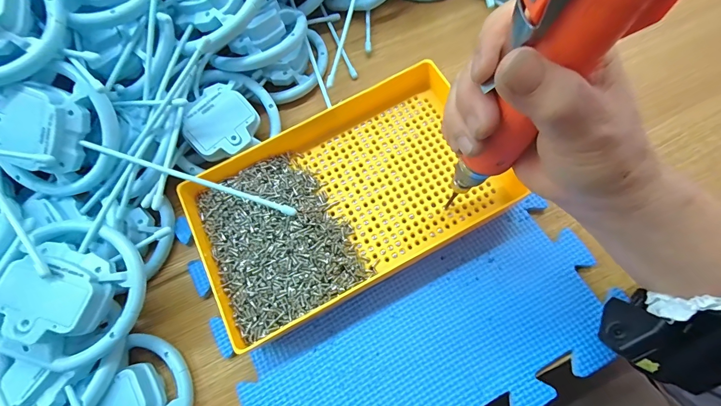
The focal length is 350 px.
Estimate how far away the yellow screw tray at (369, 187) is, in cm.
29.4
